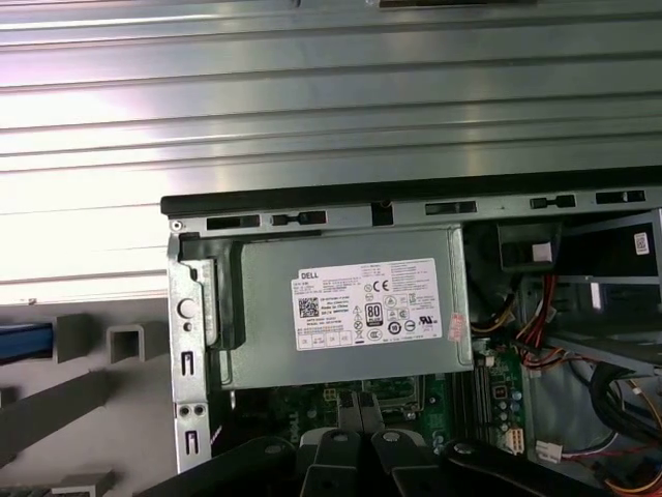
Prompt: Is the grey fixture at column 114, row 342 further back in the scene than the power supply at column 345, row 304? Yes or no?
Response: yes

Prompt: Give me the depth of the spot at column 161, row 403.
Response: 35.7 cm

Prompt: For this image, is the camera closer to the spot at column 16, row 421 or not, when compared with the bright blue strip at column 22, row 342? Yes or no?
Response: yes

